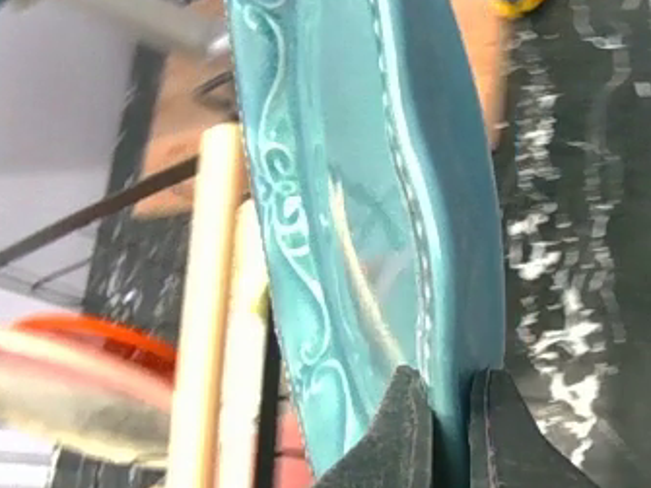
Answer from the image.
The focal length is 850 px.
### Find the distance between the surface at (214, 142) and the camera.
38.4 cm

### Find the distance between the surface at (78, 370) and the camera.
58.9 cm

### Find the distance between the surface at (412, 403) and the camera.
11.9 cm

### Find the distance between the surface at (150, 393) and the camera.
58.8 cm

